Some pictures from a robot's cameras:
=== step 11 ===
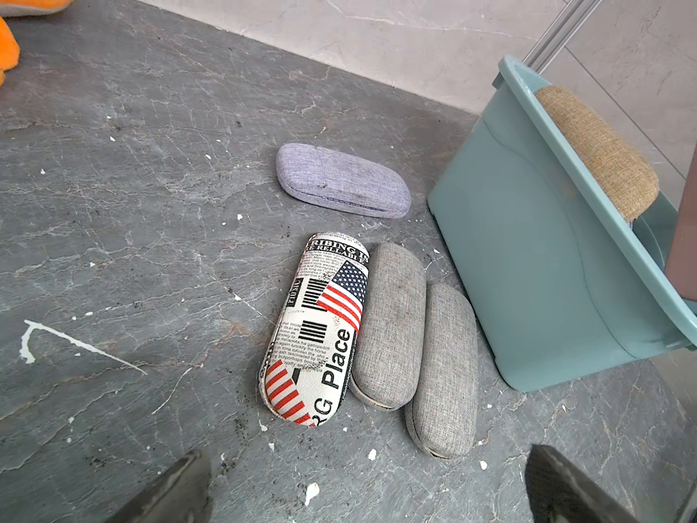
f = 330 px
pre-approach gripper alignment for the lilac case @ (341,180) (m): left by 0.030; up by 0.024
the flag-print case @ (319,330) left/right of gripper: left
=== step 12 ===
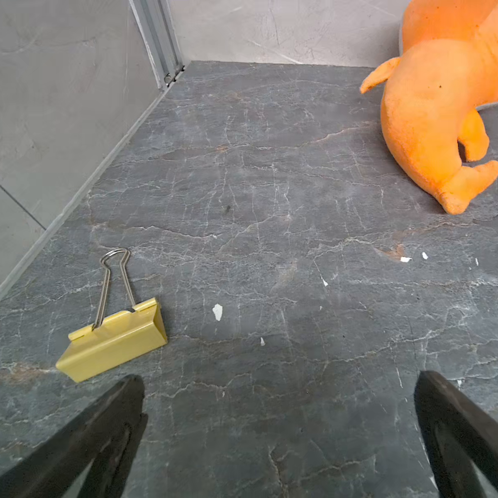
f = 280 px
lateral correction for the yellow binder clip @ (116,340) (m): left by 0.090
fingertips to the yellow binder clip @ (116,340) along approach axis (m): 0.050
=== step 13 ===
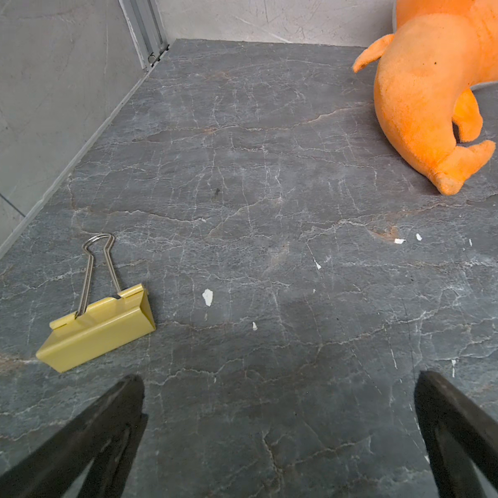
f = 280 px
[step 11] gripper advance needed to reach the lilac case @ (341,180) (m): 0.288
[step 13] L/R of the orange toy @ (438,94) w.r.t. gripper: right
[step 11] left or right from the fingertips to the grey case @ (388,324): right
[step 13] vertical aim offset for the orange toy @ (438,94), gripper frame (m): up by 0.084
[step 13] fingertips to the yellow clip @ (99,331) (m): 0.108
